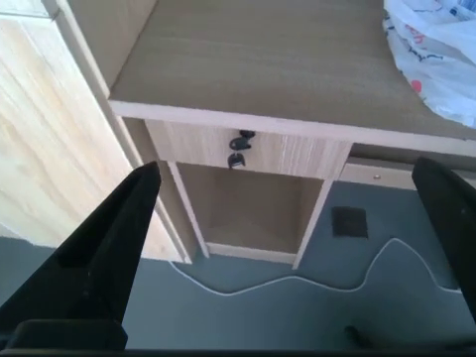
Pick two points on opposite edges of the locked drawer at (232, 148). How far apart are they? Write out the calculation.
Real size ≈ 28.4 cm
Endpoints: (153, 140), (344, 161)
Size in the image = √((344 − 153)² + (161 − 140)²) = 192 px
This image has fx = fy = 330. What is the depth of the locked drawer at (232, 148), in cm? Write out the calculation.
Distance = focal length × real size / size in the image = 330 × 28.4 / 192 = 48.8 cm
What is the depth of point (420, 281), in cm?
100.3
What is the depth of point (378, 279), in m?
0.999
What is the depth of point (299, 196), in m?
0.961
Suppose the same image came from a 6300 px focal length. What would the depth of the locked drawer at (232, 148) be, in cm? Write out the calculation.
Distance = focal length × real size / size in the image = 6300 × 28.4 / 192 = 931.9 cm
